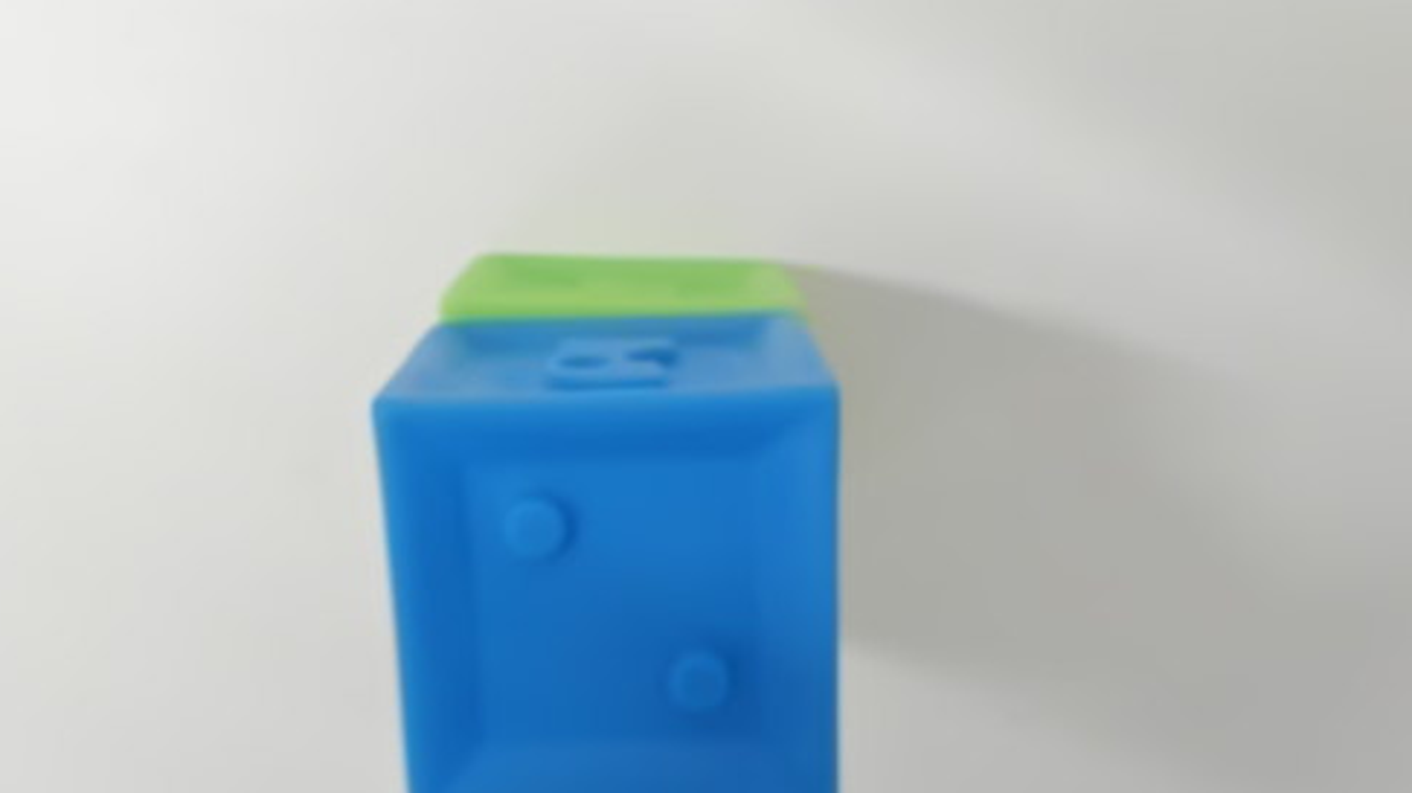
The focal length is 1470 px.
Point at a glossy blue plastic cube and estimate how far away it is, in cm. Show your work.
Position in the image: (611, 489)
Edge pixels: (393, 568), (834, 560)
Apparent size = sqrt((834 - 393)^2 + (568 - 560)^2) = 441 px
True size ≈ 5.2 cm
Depth = focal length * true size / apparent size = 1470 * 5.2 / 441 = 17.3 cm
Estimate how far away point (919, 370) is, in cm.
26.9
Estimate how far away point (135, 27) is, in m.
0.252
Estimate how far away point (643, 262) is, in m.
0.257
